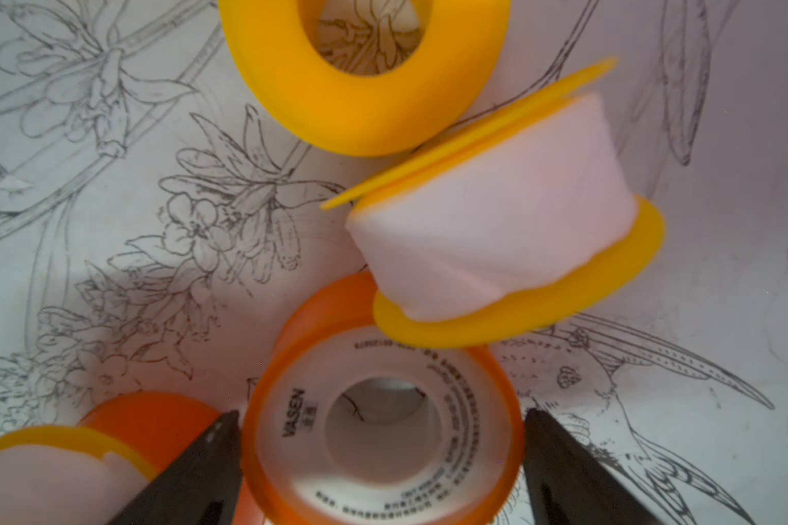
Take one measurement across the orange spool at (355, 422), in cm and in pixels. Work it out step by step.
Real size ~ 6.7 cm
Endpoints: (267, 368), (498, 511)
Apparent size = sqrt((498 - 267)**2 + (511 - 368)**2) = 272 px
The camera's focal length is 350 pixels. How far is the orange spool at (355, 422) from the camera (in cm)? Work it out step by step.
Distance = focal length * real size / apparent size = 350 * 6.7 / 272 = 8.6 cm
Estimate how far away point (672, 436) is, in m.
0.118
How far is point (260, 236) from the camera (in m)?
0.102
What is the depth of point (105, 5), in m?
0.090
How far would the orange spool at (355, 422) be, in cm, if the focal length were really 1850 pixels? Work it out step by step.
Distance = focal length * real size / apparent size = 1850 * 6.7 / 272 = 45.6 cm
